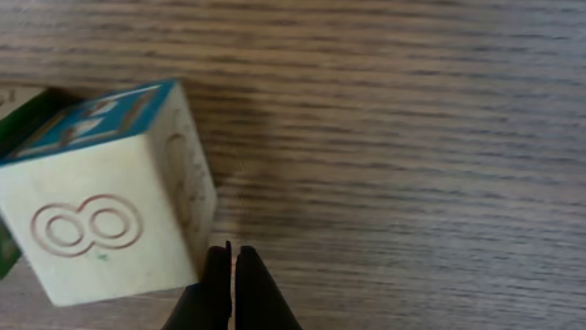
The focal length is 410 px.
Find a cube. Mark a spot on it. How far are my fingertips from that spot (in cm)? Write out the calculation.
Where the fingertips would meet: pixel (230, 265), depth ≈ 9.5 cm
Cube: pixel (101, 190), depth ≈ 6.7 cm
Ahead = object depth - fingertip depth = 6.7 - 9.5 = -2.8 cm
Right of the fingertips ≈ -2.1 cm
Down from the fingertips ≈ -2.2 cm
Distance = √(ahead² + right² + down²) = √((-2.8)² + (-2.1)² + (-2.2)²) = 4.1 cm
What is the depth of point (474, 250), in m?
0.104
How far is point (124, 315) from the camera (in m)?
0.119
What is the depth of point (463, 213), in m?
0.100
